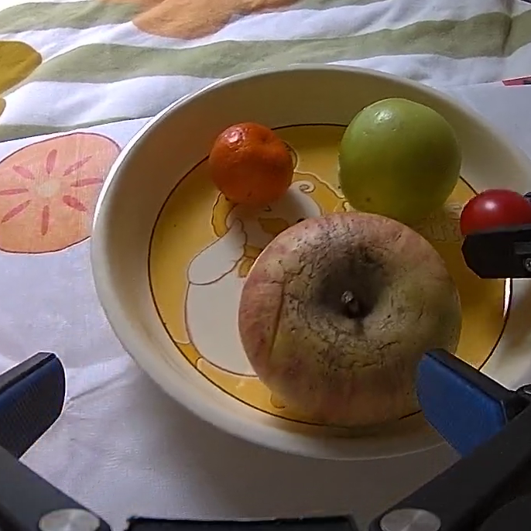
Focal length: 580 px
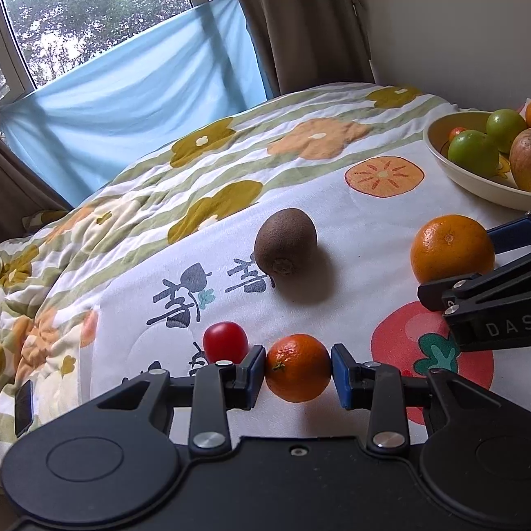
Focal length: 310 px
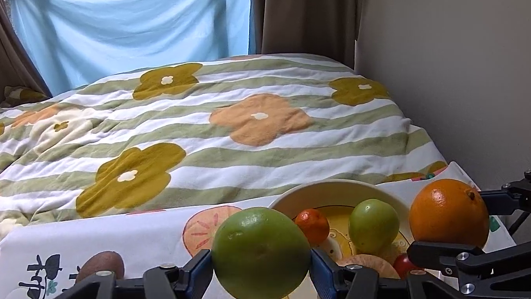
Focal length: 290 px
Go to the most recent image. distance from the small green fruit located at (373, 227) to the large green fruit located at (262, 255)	7.2 in.
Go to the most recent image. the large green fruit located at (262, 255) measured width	1.8 in.
